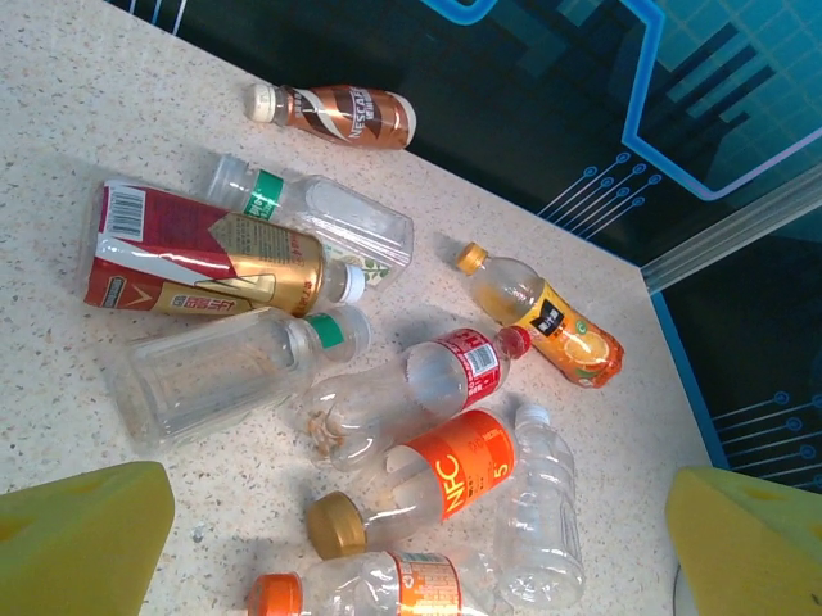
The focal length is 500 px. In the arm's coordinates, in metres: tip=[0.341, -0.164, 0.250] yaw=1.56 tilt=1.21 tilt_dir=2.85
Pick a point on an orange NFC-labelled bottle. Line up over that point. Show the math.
Orange NFC-labelled bottle: pixel (437, 481)
Where the gripper would land: (136, 601)
Gap right in the image ≈ 0.145 m
Gap up in the image ≈ 0.074 m
Image right, in the arm's axes = (cos(yaw), sin(yaw)) = (cos(1.56), sin(1.56)) = (0.011, 1.000)
Image up, in the arm's axes = (-sin(yaw), cos(yaw)) = (-1.000, 0.011)
Move = gap right × image right + gap up × image up = 0.145 × (0.011, 1.000) + 0.074 × (-1.000, 0.011) = (-0.072, 0.146) m
Target = tip + move = (0.341, -0.164) + (-0.072, 0.146) = (0.269, -0.018) m
Length of the move = √((-0.072)² + 0.146²) = 0.163 m
Lined up already (within 0.02 m)? 0.163 ≥ 0.02, so no
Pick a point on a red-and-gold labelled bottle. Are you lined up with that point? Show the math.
Red-and-gold labelled bottle: pixel (206, 263)
Where the gripper would land: (136, 601)
Gap right in the image ≈ -0.028 m, ignoring height (the point only appears right of the landing spot because of the viewpoint)
Gap up in the image ≈ 0.166 m
Image right, in the arm's axes = (cos(yaw), sin(yaw)) = (cos(1.56), sin(1.56)) = (0.011, 1.000)
Image up, in the arm's axes = (-sin(yaw), cos(yaw)) = (-1.000, 0.011)
Move = gap right × image right + gap up × image up = -0.028 × (0.011, 1.000) + 0.166 × (-1.000, 0.011) = (-0.166, -0.026) m
Target = tip + move = (0.341, -0.164) + (-0.166, -0.026) = (0.175, -0.190) m
Length of the move = √((-0.166)² + (-0.026)²) = 0.168 m
Lined up (within 0.02 m)? 0.168 ≥ 0.02, so no
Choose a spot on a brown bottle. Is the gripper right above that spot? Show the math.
Brown bottle: pixel (341, 116)
Where the gripper would land: (136, 601)
Gap right in the image ≈ 0.043 m
Gap up in the image ≈ 0.397 m
Image right, in the arm's axes = (cos(yaw), sin(yaw)) = (cos(1.56), sin(1.56)) = (0.011, 1.000)
Image up, in the arm's axes = (-sin(yaw), cos(yaw)) = (-1.000, 0.011)
Move = gap right × image right + gap up × image up = 0.043 × (0.011, 1.000) + 0.397 × (-1.000, 0.011) = (-0.397, 0.047) m
Target = tip + move = (0.341, -0.164) + (-0.397, 0.047) = (-0.056, -0.117) m
Length of the move = √((-0.397)² + 0.047²) = 0.400 m
Lined up (within 0.02 m)? 0.400 ≥ 0.02, so no
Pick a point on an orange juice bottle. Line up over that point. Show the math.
Orange juice bottle: pixel (552, 321)
Where the gripper would land: (136, 601)
Gap right in the image ≈ 0.294 m
Gap up in the image ≈ 0.262 m
Image right, in the arm's axes = (cos(yaw), sin(yaw)) = (cos(1.56), sin(1.56)) = (0.011, 1.000)
Image up, in the arm's axes = (-sin(yaw), cos(yaw)) = (-1.000, 0.011)
Move = gap right × image right + gap up × image up = 0.294 × (0.011, 1.000) + 0.262 × (-1.000, 0.011) = (-0.259, 0.297) m
Target = tip + move = (0.341, -0.164) + (-0.259, 0.297) = (0.082, 0.133) m
Length of the move = √((-0.259)² + 0.297²) = 0.394 m
Lined up already (within 0.02 m)? 0.394 ≥ 0.02, so no
